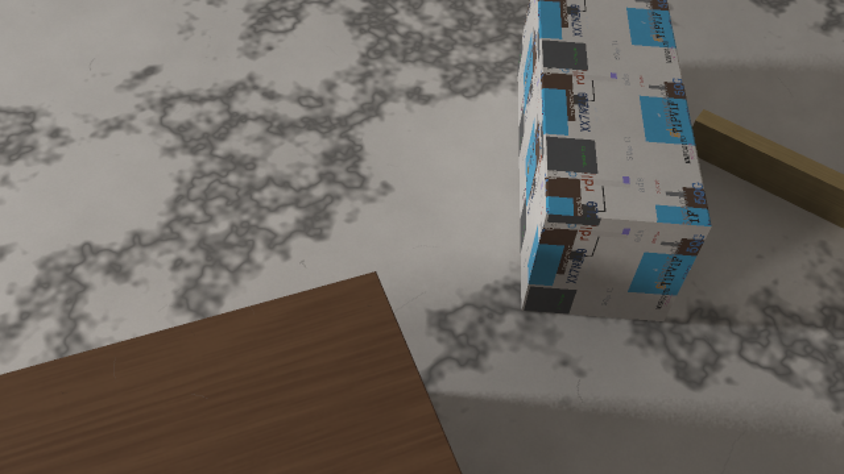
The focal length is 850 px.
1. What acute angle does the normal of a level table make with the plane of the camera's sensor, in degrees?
52
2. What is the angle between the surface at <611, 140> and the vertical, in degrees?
90
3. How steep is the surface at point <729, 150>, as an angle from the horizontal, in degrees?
90
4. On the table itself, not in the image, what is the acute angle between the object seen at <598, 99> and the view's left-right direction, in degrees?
87
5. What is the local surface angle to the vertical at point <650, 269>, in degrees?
0
